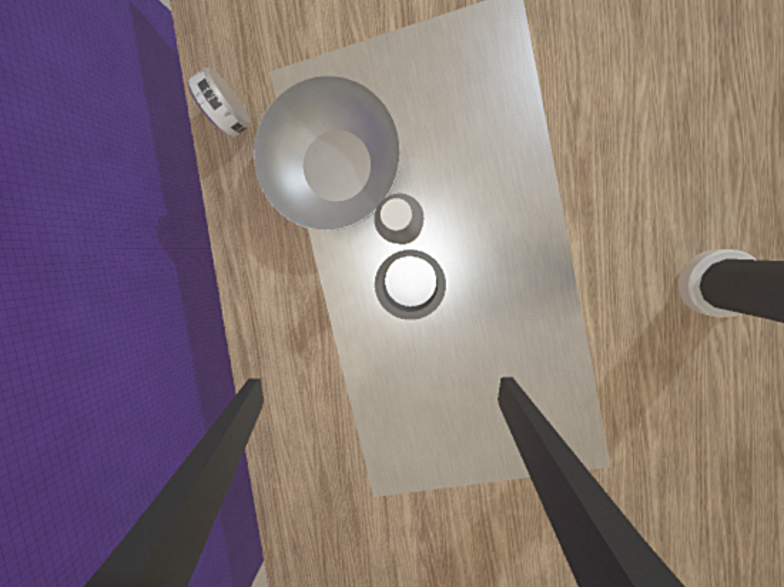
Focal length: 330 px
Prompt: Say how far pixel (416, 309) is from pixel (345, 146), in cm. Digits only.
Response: 26

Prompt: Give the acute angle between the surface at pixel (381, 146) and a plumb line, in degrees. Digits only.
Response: 51

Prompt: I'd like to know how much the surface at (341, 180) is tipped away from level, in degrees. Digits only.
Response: 0

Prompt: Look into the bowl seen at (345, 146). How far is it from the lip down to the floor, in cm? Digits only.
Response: 6

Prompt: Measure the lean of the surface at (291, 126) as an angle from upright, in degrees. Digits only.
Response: 45

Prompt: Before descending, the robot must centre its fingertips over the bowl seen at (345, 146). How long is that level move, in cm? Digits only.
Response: 21

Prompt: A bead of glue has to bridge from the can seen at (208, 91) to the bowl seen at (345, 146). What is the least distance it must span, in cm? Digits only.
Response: 4

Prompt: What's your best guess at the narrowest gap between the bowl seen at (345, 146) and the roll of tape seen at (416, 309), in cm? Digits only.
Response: 6

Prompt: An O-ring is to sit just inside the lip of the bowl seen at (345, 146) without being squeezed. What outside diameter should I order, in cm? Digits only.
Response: 19

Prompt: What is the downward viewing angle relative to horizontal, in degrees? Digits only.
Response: 81

